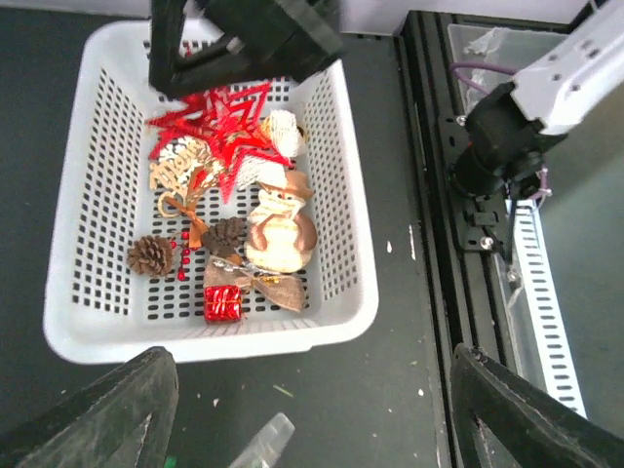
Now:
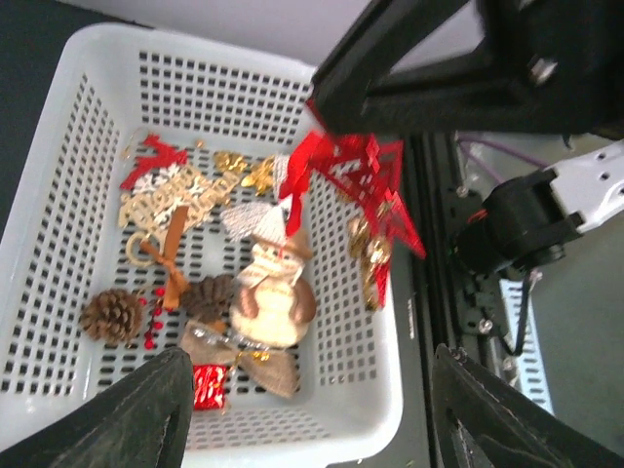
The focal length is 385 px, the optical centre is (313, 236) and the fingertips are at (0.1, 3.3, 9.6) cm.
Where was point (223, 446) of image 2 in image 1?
[233, 334]
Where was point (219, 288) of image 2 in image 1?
[230, 226]
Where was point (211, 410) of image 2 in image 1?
[229, 321]
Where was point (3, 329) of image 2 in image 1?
[68, 259]
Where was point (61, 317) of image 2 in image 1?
[112, 257]
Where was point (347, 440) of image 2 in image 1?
[330, 326]
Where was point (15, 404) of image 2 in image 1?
[85, 313]
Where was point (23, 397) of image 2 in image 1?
[90, 309]
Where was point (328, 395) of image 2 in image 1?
[329, 306]
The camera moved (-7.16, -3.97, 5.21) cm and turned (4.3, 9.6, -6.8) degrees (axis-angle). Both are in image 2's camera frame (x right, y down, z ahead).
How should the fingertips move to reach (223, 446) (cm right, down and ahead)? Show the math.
Same point in image 1: (233, 334)
Lens distortion: small
Corrected for the turn = (233, 334) rotated by (-4.3, -9.6, 6.8) degrees = (146, 357)
Parallax in y = 357 - 446 = -89 px
Pixels from centre = 357 - 236 = 121 px
Depth = (focal length × move down - pixels from centre × move ahead) / parallax = (385 × (-3.97) - 121 × 5.21) / (-89) = (-1528.45 - 630.41) / (-89) = -2158.86 / (-89) = 24.3 cm
Right of the camera = (x - centre x) × depth / focal length = (223 - 313) × 24.3 / 385 = -5.7 cm
Down from the camera = (y - centre y) × depth / focal length = (446 - 236) × 24.3 / 385 = 13.3 cm
From the fingertips = (right, down, depth) - fingertips = (-5.7, 13.3, 24.3) - (0.1, 3.3, 9.6) = (-5.8, 10.0, 14.7) cm
Would the fingertips close on that exact spot? no
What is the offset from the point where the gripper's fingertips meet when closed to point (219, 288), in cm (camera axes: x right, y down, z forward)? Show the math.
Same point in image 1: (230, 226)
Lens distortion: small
Corrected for the turn = (230, 226) rotated by (-4.3, -9.6, 6.8) degrees = (160, 241)
Parallax in x = 160 - 219 = -59 px
Pixels from centre = 160 - 313 = -153 px
Depth = (focal length × move right - pixels from centre × move ahead) / parallax = (385 × (-7.16) - (-153) × 5.21) / (-59) = (-2756.6 - (-797.13)) / (-59) = -1959.47 / (-59) = 33.2 cm
Right of the camera = (x - centre x) × depth / focal length = (219 - 313) × 33.2 / 385 = -8.1 cm
Down from the camera = (y - centre y) × depth / focal length = (288 - 236) × 33.2 / 385 = 4.5 cm
From the fingertips = (right, down, depth) - fingertips = (-8.1, 4.5, 33.2) - (0.1, 3.3, 9.6) = (-8.2, 1.2, 23.6) cm
Would the fingertips close on that exact spot? no
